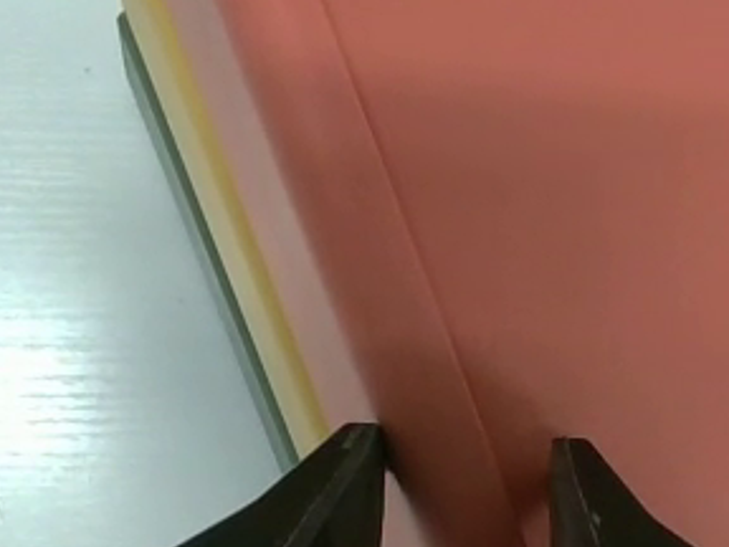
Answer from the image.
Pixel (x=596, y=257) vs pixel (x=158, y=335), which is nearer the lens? Pixel (x=596, y=257) sits closer.
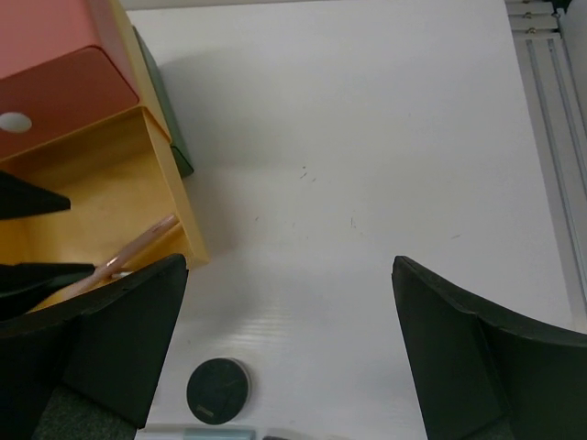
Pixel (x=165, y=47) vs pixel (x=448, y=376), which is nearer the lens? Pixel (x=448, y=376) sits closer.
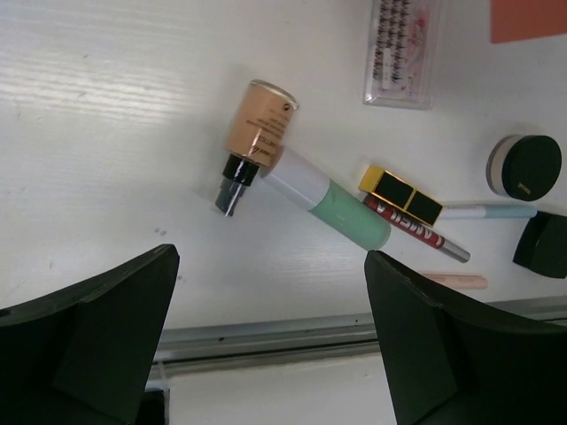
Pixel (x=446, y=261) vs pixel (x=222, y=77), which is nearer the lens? Pixel (x=222, y=77) sits closer.
